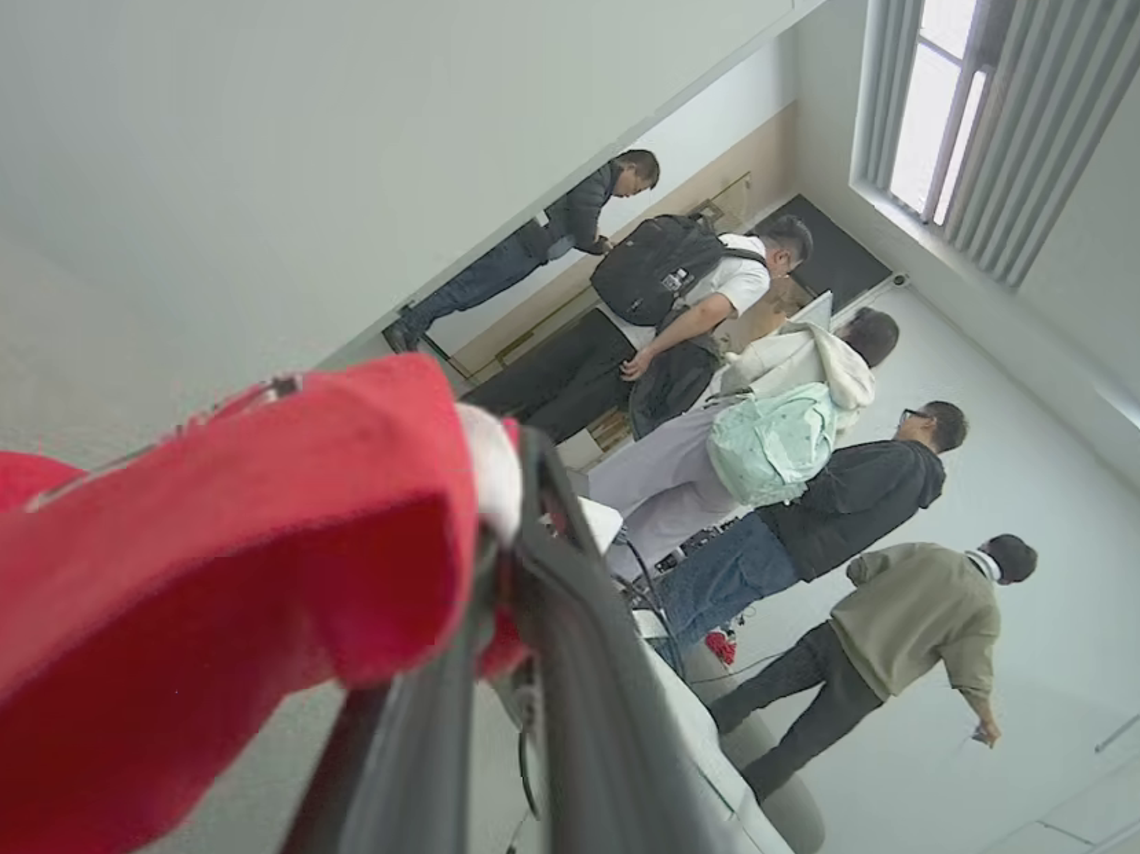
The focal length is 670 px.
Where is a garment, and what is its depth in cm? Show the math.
Pixel: (879, 482)
Edge pixels: (785, 546), (927, 447)
Span in pixels = √((927 − 785)² + (546 − 447)²) = 173 px
Real span ≈ 50.9 cm
Distance = focal length × real span ÷ span in pixels = 670 × 50.9 ÷ 173 = 197.1 cm
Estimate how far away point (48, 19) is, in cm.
59.3
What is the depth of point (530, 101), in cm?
86.1
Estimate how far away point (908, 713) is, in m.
2.830
